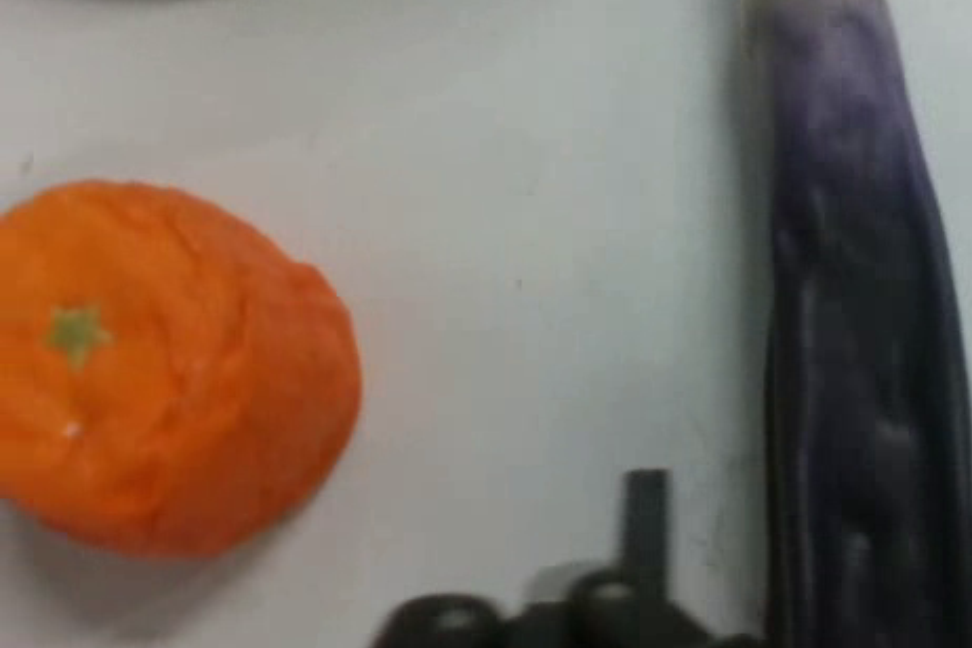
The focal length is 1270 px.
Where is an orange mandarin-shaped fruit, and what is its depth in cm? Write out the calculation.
Position in the image: (169, 371)
Opposite edges: (181, 192), (181, 556)
Apparent size = 556 − 192 = 364 px
Physical size ≈ 5.9 cm
Distance from the camera = focal length × physical size / apparent size = 1270 × 5.9 / 364 = 20.6 cm
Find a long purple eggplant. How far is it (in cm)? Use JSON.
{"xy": [853, 316], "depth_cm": 21.2}
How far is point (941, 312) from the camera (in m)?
0.214
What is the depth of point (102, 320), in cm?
19.1
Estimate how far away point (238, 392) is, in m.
0.194
